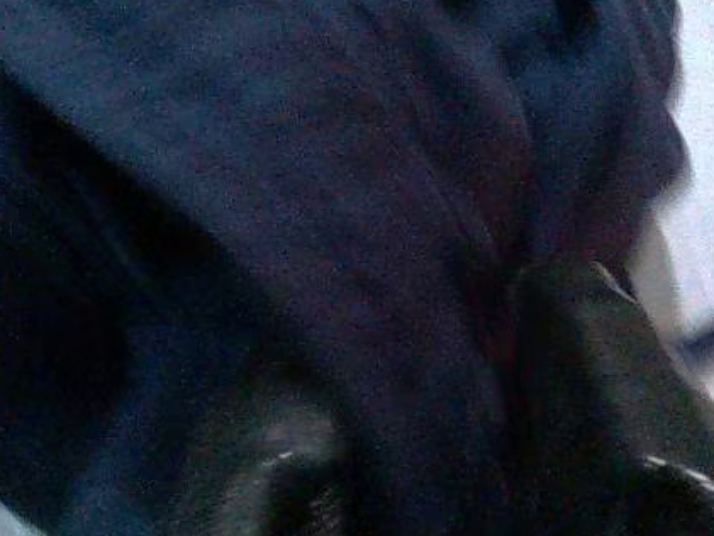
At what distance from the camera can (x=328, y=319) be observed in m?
0.064

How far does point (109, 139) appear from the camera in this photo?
0.221 ft

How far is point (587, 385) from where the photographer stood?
2.52 inches

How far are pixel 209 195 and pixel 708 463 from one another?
0.163ft

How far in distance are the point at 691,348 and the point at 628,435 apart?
19.8 cm

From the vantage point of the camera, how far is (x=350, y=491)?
0.062 meters

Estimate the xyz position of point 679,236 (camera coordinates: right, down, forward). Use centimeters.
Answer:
(12.8, -1.2, 26.9)

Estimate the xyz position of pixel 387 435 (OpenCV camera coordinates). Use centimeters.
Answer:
(0.3, 1.6, 6.5)

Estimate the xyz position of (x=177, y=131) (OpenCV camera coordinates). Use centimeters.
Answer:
(-1.7, -1.3, 6.7)

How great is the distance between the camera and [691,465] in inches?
2.25

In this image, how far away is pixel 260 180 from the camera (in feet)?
0.216

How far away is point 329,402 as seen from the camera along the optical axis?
63 mm

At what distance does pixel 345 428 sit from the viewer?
63 mm

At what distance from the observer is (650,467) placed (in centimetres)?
5.7
